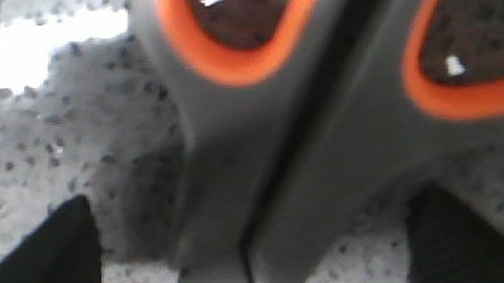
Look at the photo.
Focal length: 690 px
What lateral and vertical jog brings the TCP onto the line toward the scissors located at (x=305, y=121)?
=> Approximately 6 mm right and 23 mm up.
